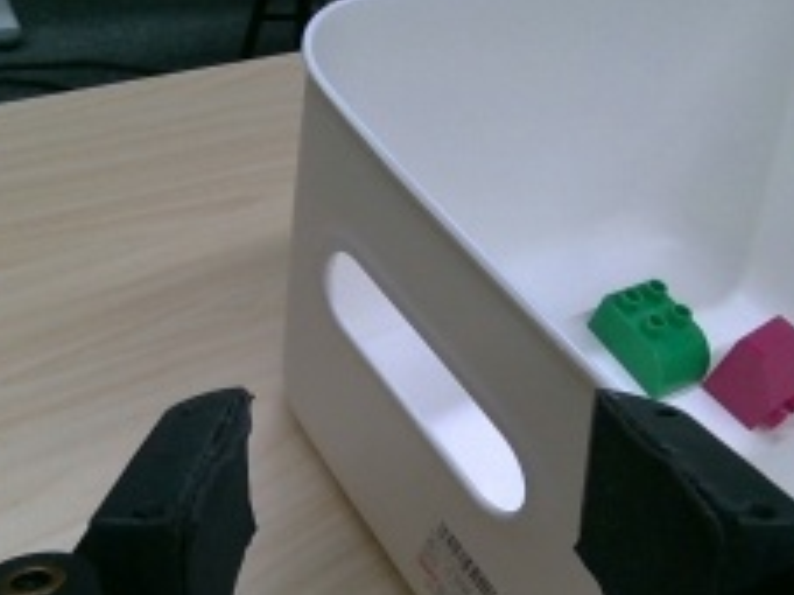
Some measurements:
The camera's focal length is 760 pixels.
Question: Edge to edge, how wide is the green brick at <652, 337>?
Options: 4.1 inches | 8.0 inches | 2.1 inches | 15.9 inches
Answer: 2.1 inches

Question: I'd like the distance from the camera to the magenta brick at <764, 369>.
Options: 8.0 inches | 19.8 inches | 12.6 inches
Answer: 12.6 inches

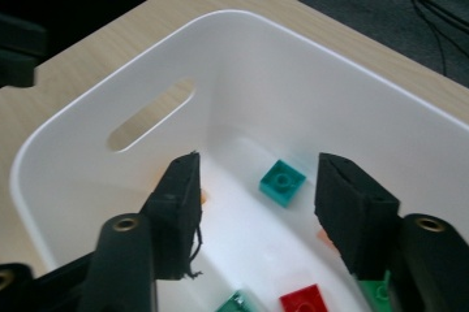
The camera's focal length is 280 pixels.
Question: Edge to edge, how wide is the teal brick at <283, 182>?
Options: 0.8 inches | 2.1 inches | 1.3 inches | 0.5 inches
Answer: 1.3 inches

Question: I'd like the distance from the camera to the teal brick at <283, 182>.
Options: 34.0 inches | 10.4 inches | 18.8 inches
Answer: 10.4 inches

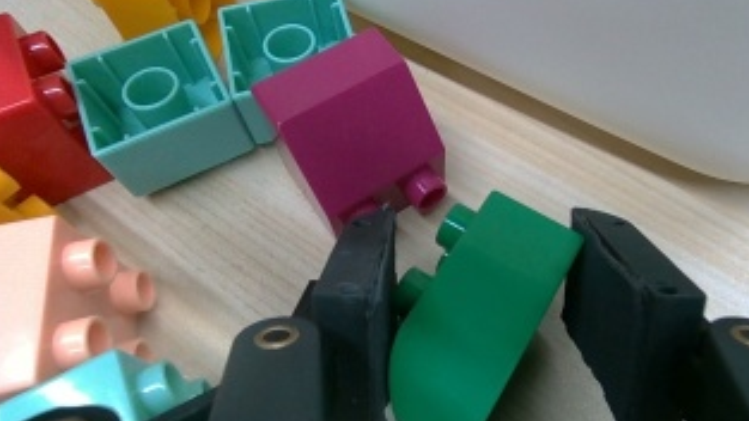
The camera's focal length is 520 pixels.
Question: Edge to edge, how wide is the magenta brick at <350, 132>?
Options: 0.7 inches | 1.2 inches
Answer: 1.2 inches

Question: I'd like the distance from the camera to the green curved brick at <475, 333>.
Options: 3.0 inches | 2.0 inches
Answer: 3.0 inches

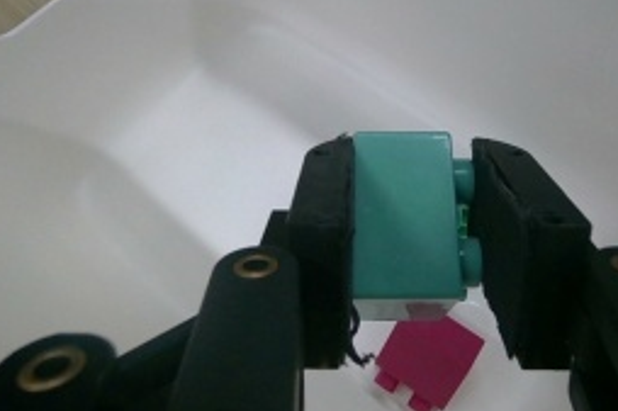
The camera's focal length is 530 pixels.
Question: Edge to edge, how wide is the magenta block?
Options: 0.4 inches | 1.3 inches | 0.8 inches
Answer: 1.3 inches

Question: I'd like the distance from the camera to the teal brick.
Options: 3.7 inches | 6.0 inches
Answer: 3.7 inches

